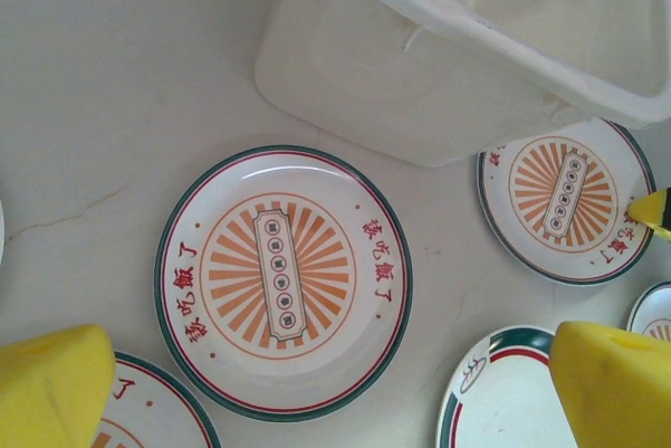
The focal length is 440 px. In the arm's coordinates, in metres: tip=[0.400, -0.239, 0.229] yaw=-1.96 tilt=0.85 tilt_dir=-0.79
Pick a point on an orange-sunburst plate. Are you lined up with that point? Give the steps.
Orange-sunburst plate: at (284, 282)
Going straight down, the gripper lands at: (199, 333)
Offset right in the picture ≈ 0.055 m
Offset up in the picture ≈ 0.034 m
Picture right, in the arm's axes = (cos(yaw), sin(yaw)) = (cos(-1.96), sin(-1.96)) = (-0.379, -0.925)
Picture up, in the arm's axes = (-sin(yaw), cos(yaw)) = (0.925, -0.379)
Move = offset right · picture right + offset up · picture up = 0.055 · (-0.379, -0.925) + 0.034 · (0.925, -0.379) = (0.011, -0.064) m
Goal = tip + move = (0.400, -0.239) + (0.011, -0.064) = (0.411, -0.303) m
Length of the move = √(0.011² + (-0.064)²) = 0.065 m
Lined up (within 0.02 m)? 0.065 ≥ 0.02, so no
